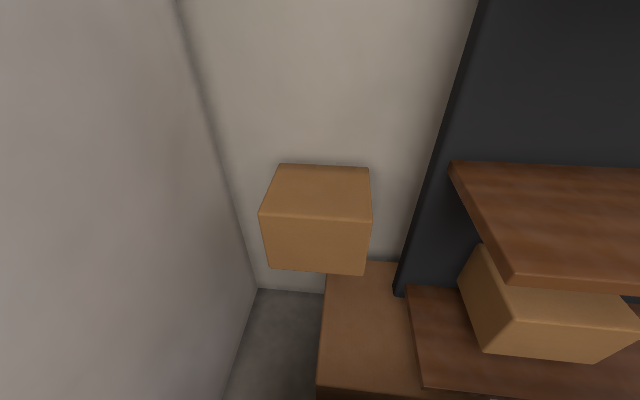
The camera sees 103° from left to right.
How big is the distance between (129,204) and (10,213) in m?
0.150

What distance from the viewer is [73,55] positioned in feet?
1.048

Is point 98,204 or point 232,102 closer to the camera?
point 98,204

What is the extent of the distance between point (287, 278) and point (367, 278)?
0.383 meters

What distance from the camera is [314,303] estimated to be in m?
1.070

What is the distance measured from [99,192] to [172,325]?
33.6 cm

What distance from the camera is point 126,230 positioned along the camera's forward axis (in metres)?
0.415

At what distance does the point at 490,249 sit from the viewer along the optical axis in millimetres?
325

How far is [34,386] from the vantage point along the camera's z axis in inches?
11.79

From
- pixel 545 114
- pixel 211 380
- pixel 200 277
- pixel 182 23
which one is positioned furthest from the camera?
pixel 211 380

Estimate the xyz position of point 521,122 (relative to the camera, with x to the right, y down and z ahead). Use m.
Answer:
(0.327, -0.126, 0.412)

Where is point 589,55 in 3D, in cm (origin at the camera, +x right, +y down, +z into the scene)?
(36.9, -19.8, 34.7)

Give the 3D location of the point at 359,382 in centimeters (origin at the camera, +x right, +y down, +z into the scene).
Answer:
(9.3, 43.1, 60.0)

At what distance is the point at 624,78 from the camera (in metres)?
0.360

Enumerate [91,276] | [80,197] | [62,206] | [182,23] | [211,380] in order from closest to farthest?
[62,206], [80,197], [91,276], [182,23], [211,380]

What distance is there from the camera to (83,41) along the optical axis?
330 mm

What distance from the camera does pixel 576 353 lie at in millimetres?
494

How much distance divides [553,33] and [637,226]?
27.6 centimetres

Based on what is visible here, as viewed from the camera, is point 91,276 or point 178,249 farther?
point 178,249

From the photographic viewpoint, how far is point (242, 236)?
912 millimetres

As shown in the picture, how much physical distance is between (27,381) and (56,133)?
11.42 inches

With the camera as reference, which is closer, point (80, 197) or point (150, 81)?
point (80, 197)

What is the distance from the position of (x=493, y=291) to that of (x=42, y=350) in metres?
0.711
